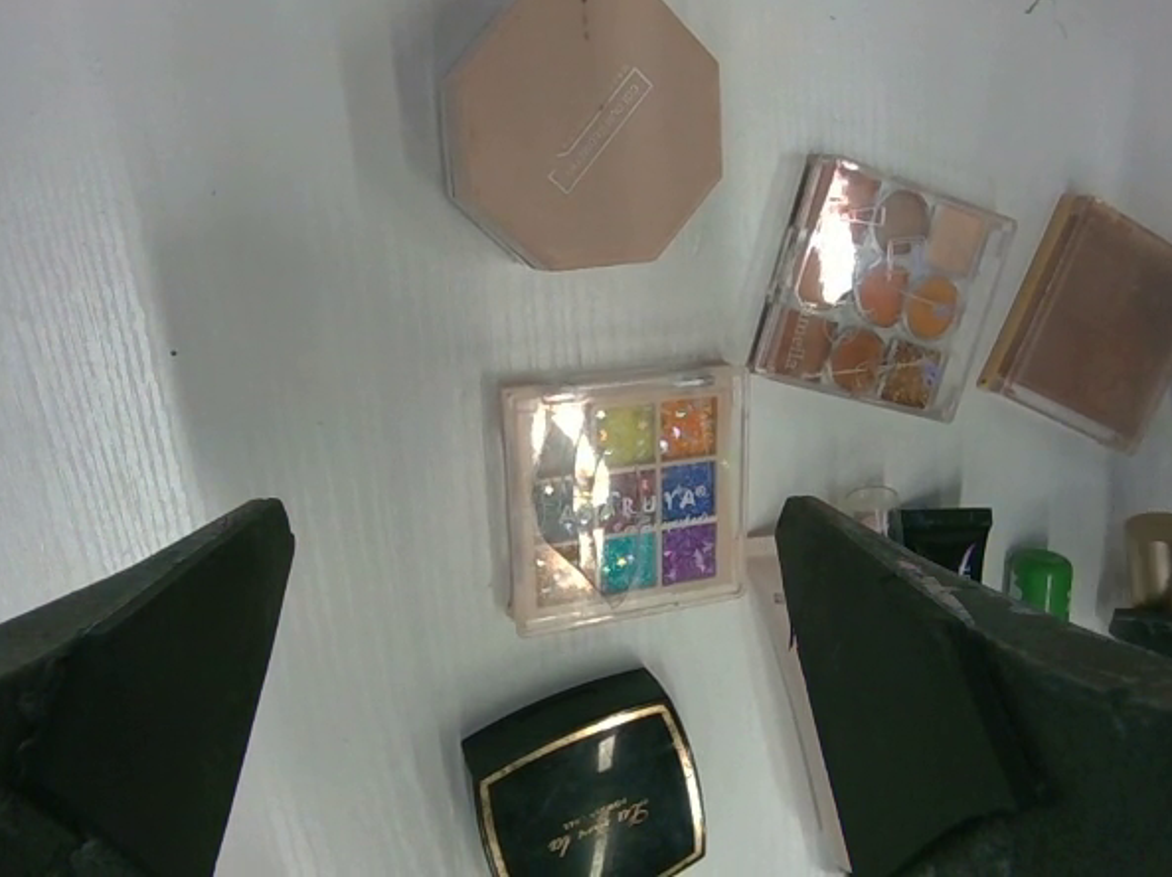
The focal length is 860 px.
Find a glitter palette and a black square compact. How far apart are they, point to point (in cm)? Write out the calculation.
Glitter palette: at (625, 477), depth: about 24.2 cm
Black square compact: at (584, 777), depth: about 24.4 cm
Gap across the image: about 8.7 cm
Depth gap = 24.4 - 24.2 = 0.2 cm
Distance = sqrt(gap across the image^2 + depth gap^2) = sqrt(8.7^2 + 0.2^2) = 8.7 cm
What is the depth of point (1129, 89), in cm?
27.0
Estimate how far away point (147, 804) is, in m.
0.09
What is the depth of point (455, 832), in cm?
25.7
